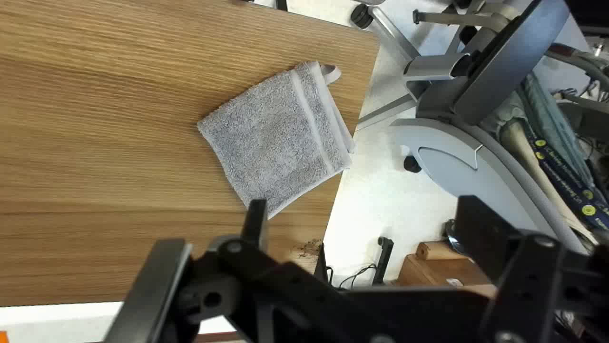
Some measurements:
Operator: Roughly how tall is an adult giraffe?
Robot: About 4.5 to 5.5 metres
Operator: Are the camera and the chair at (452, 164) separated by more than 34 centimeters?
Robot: Yes.
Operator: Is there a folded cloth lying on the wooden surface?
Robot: Yes, there is.
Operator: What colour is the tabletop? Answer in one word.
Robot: Brown
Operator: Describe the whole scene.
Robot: A folded grey cloth lies on a brown wood-grain tabletop, with the black parts of a gripper reaching in from the bottom. To the right, beyond the table's edge, there is a light floor with what looks like an office chair and assorted items beside it.
